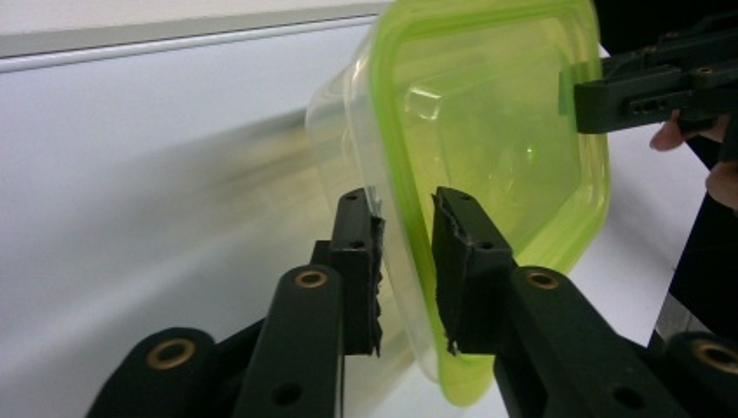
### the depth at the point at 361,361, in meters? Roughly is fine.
0.14 meters.

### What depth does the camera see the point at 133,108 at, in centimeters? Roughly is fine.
14 centimeters.

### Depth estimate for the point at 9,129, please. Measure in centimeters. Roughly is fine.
12 centimeters.

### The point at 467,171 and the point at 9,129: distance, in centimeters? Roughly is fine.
16 centimeters.

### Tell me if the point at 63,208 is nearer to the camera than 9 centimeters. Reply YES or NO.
NO.

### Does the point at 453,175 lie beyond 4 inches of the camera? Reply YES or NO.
YES.

